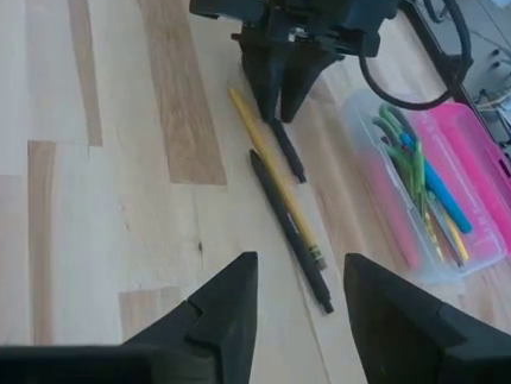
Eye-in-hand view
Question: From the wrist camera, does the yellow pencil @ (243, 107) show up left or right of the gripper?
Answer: left

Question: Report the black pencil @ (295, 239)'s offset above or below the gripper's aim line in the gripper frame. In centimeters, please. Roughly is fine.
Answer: down: 8

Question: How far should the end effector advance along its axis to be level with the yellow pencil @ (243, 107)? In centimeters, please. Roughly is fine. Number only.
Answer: 26

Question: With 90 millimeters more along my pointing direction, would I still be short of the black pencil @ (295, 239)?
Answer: Yep.

